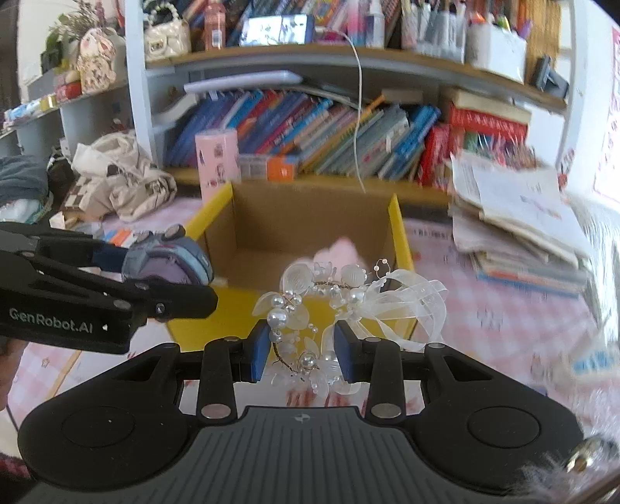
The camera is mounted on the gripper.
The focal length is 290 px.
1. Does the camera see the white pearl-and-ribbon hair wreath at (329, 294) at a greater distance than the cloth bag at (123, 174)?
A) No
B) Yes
A) No
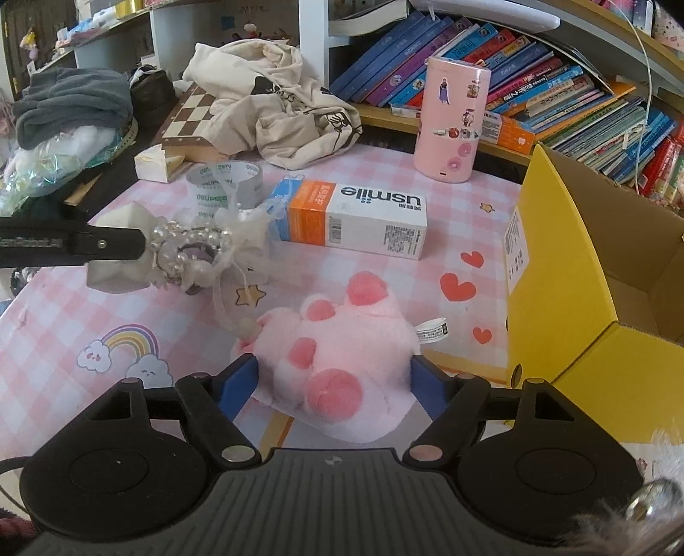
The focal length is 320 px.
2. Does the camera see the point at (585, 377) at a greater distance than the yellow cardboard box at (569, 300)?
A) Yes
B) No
B) No
